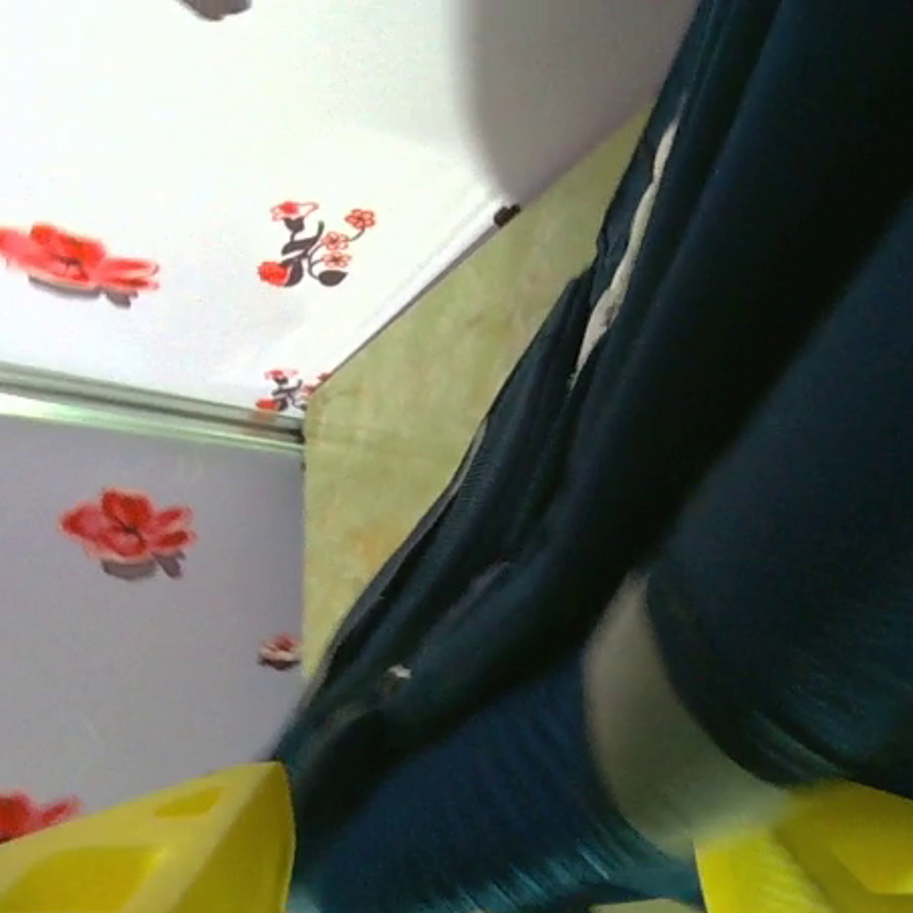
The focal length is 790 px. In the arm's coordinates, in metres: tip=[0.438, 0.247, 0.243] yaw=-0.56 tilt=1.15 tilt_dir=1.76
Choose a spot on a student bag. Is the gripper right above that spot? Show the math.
Student bag: pixel (875, 406)
Where the gripper would land: (490, 792)
Offset right in the image ≈ 0.054 m
Offset up in the image ≈ 0.030 m
Image right, in the arm's axes = (cos(yaw), sin(yaw)) = (cos(-0.56), sin(-0.56)) = (0.847, -0.531)
Image up, in the arm's axes = (-sin(yaw), cos(yaw)) = (0.531, 0.847)
Move = offset right × image right + offset up × image up = 0.054 × (0.847, -0.531) + 0.030 × (0.531, 0.847) = (0.062, -0.003) m
New position = tip + move = (0.438, 0.247) + (0.062, -0.003) = (0.500, 0.244) m
Distance to move = √(0.062² + (-0.003)²) = 0.062 m
Lined up (within 0.02 m)? 0.062 ≥ 0.02, so no
